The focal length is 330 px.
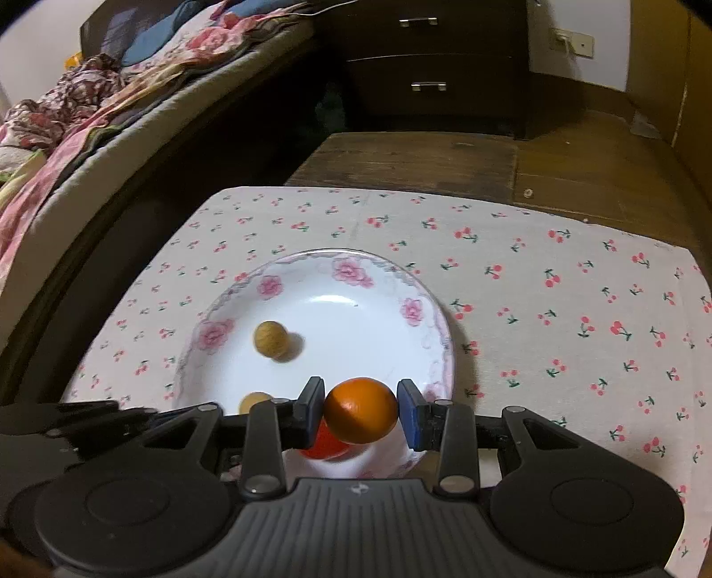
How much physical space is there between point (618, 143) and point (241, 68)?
1115 millimetres

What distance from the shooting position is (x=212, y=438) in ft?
0.24

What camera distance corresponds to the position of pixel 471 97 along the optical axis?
0.74 meters

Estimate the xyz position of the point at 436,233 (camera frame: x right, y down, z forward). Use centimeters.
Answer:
(6.7, -6.3, 27.1)

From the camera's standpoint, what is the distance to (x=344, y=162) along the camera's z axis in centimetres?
40.2

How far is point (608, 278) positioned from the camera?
206mm

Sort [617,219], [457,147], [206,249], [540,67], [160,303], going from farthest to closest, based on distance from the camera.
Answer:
[540,67], [617,219], [457,147], [206,249], [160,303]

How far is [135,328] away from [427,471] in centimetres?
30.7

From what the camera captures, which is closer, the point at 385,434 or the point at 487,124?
the point at 385,434

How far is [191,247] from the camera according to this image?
0.35 m

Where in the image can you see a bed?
(89, 111)

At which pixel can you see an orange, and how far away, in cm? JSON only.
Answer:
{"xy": [360, 411], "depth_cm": 12.6}

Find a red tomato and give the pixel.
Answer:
(327, 442)

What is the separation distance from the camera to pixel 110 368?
0.875 feet

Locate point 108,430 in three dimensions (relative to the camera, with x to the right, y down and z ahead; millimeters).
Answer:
(-125, 62, 123)

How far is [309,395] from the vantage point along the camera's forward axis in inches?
4.69

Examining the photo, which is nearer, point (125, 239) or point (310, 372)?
point (310, 372)

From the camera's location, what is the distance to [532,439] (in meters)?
0.07

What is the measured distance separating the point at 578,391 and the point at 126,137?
55.8cm

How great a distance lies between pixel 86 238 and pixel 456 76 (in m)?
0.90

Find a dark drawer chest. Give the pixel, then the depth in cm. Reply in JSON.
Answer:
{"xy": [427, 66], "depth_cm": 70.0}

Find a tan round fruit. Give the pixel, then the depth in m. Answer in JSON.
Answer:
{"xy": [270, 339], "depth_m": 0.217}
